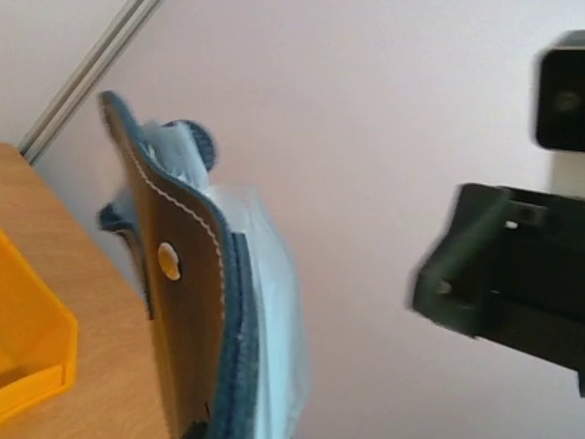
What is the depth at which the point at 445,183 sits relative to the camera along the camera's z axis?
0.748 metres

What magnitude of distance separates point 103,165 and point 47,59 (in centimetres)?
17.3

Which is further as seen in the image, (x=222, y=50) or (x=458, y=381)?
(x=222, y=50)

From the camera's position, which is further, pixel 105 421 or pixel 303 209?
pixel 303 209

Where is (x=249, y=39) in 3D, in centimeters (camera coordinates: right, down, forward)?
(-6.2, -25.6, 81.0)

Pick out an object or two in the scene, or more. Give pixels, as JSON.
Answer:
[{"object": "card holder", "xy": [208, 343]}]

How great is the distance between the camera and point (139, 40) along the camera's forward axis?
0.848 metres

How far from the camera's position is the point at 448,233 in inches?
8.76

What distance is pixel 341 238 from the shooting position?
30.59 inches

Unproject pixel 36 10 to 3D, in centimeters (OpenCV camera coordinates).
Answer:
(-33.3, -27.3, 71.1)

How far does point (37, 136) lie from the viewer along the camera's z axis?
0.872 meters

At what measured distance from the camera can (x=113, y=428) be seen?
0.550m

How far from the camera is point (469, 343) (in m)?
0.739

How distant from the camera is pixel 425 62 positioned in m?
0.755

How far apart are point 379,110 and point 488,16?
170mm

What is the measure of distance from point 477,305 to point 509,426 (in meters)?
0.578

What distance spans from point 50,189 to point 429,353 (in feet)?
2.075
